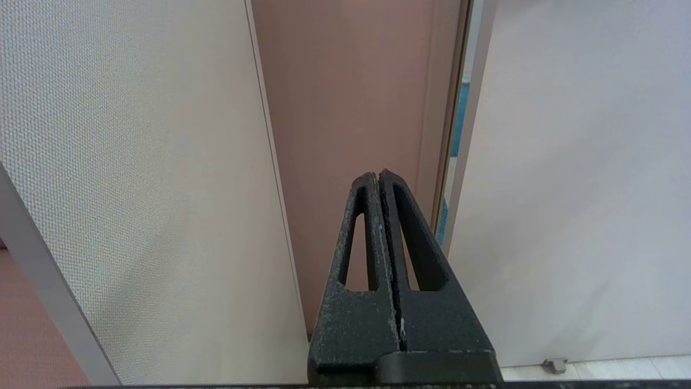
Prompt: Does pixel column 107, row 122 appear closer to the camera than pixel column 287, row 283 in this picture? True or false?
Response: True.

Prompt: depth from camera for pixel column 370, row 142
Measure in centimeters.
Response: 63.3

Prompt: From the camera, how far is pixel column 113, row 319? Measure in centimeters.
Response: 21.4

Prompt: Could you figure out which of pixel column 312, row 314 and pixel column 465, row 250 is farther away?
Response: pixel column 312, row 314

